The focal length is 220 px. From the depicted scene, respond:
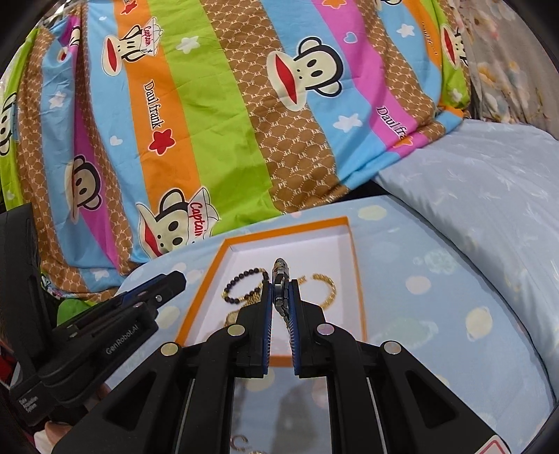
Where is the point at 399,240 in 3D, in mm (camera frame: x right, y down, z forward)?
(166, 8, 272)

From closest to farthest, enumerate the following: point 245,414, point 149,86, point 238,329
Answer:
point 238,329
point 245,414
point 149,86

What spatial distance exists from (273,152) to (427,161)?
0.33 metres

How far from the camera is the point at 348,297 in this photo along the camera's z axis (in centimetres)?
23.1

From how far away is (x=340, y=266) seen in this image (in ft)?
0.89

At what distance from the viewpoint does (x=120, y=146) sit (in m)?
0.40

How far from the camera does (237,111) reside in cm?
42.5

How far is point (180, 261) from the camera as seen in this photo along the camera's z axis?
40.6 cm

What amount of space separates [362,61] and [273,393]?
683mm

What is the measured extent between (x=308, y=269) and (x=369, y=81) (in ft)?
1.60

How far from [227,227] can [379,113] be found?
44.8 centimetres

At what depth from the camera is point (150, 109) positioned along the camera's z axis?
405mm

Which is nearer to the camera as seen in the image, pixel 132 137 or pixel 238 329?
pixel 238 329

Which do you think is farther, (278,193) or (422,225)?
(278,193)

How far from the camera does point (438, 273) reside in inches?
8.03

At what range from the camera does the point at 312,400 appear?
149mm

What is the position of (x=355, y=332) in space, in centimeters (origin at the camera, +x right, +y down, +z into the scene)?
(7.4, 9.7, 19.1)
